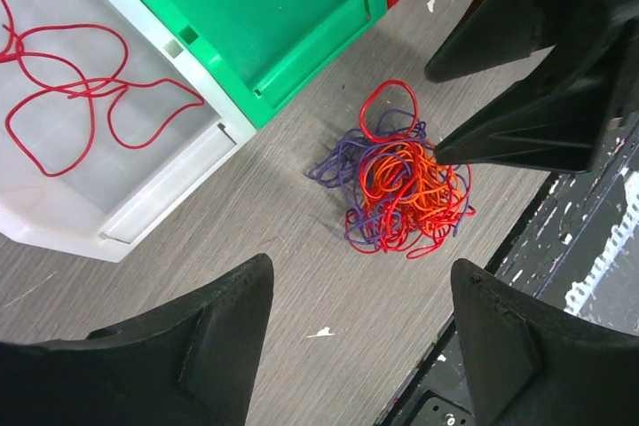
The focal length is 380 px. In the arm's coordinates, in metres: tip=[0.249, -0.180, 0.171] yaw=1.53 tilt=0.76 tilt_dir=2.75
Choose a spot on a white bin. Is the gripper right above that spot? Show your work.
White bin: at (85, 213)
Where the gripper would land: (299, 206)
Gap right in the picture ≈ -0.132 m
Gap up in the picture ≈ 0.006 m
Picture right, in the arm's axes = (cos(yaw), sin(yaw)) = (cos(1.53), sin(1.53)) = (0.041, 0.999)
Picture up, in the arm's axes = (-sin(yaw), cos(yaw)) = (-0.999, 0.041)
Move = gap right × picture right + gap up × picture up = -0.132 × (0.041, 0.999) + 0.006 × (-0.999, 0.041) = (-0.011, -0.132) m
Goal = tip + move = (0.249, -0.180) + (-0.011, -0.132) = (0.238, -0.312) m
Length of the move = √((-0.011)² + (-0.132)²) = 0.132 m
Lined up (within 0.02 m)? 0.132 ≥ 0.02, so no
